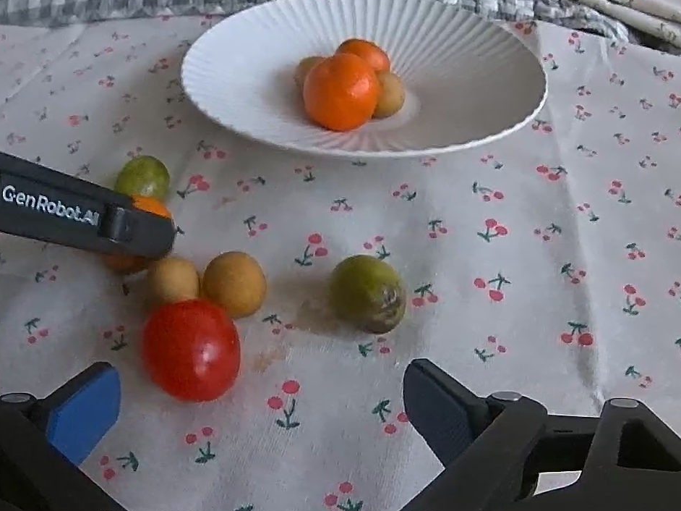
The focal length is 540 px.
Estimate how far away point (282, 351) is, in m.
0.206
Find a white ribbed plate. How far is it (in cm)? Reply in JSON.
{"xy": [474, 83], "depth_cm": 30.2}
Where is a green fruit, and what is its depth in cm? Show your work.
Location: (366, 289)
Opposite edges: (331, 275), (404, 311)
Size in the image = sqrt((404 - 331)**2 + (311 - 275)**2) = 81 px
Physical size ~ 3.2 cm
Distance from the camera = focal length * physical size / size in the image = 540 * 3.2 / 81 = 21.3 cm
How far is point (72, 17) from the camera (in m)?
0.469
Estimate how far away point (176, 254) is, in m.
0.251
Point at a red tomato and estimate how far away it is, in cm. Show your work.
Location: (189, 338)
Opposite edges: (191, 300), (191, 401)
Size in the image = 401 - 300 = 101 px
Physical size ~ 3.6 cm
Distance from the camera = focal length * physical size / size in the image = 540 * 3.6 / 101 = 19.2 cm
